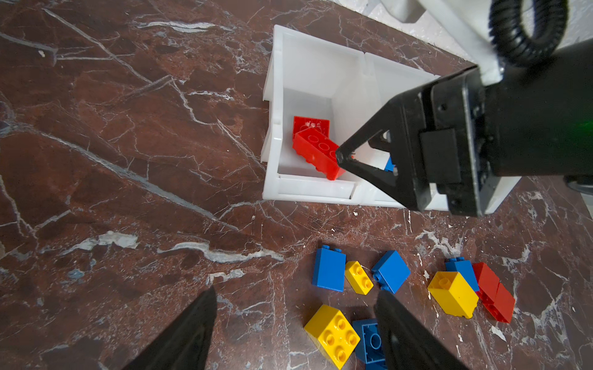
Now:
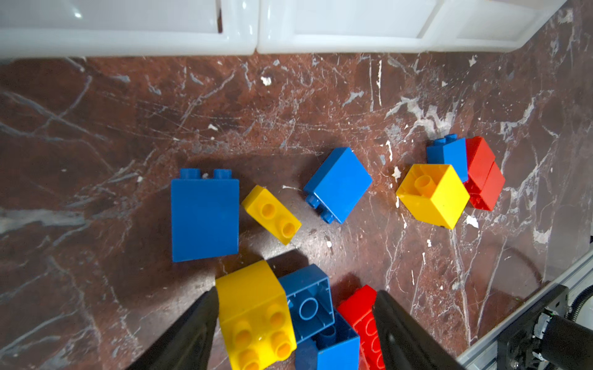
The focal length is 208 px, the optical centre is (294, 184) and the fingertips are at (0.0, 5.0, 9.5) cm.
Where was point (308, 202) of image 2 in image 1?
[375, 277]
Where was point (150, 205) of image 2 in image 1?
[305, 259]
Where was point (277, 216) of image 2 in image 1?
[363, 277]
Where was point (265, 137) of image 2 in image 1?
[353, 238]
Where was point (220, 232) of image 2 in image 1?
[336, 276]
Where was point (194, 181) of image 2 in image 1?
[329, 250]
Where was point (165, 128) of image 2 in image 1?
[316, 227]
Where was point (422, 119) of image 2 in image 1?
[439, 244]
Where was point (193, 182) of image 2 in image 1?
[329, 250]
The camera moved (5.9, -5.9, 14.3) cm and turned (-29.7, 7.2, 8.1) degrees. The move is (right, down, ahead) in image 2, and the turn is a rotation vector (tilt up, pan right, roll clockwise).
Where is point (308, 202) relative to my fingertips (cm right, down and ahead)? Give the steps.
Same point in image 1: (375, 277)
Lens distortion: small, but non-square pixels can throw off triangulation
Depth by eye ~ 13.9 cm
Right of the camera = (x - centre x) * depth / focal length = (308 - 294) * 13.9 / 208 = 0.9 cm
Down from the camera = (y - centre y) * depth / focal length = (202 - 184) * 13.9 / 208 = 1.2 cm
Offset = (right, down, depth) - fingertips = (0.9, 1.2, 13.9) - (0.0, 5.0, 9.5) = (0.9, -3.8, 4.4) cm
Between the fingers? no
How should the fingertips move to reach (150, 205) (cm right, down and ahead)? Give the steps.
Same point in image 1: (305, 259)
Lens distortion: small
Without the rotation = (305, 259) rotated by (29.7, -7.2, -8.1) degrees = (281, 148)
Disparity in x = 281 - 150 = 131 px
Pixels from centre = 281 - 294 = -13 px
Depth = (focal length * move right - pixels from centre * move ahead) / disparity = (208 * 5.9 - (-13) * 14.3) / 131 = (1227.2 - (-185.9)) / 131 = 1413.1 / 131 = 10.8 cm
Right of the camera = (x - centre x) * depth / focal length = (150 - 294) * 10.8 / 208 = -7.5 cm
Down from the camera = (y - centre y) * depth / focal length = (205 - 184) * 10.8 / 208 = 1.1 cm
Offset = (right, down, depth) - fingertips = (-7.5, 1.1, 10.8) - (0.0, 5.0, 9.5) = (-7.5, -3.9, 1.3) cm
Between the fingers? no
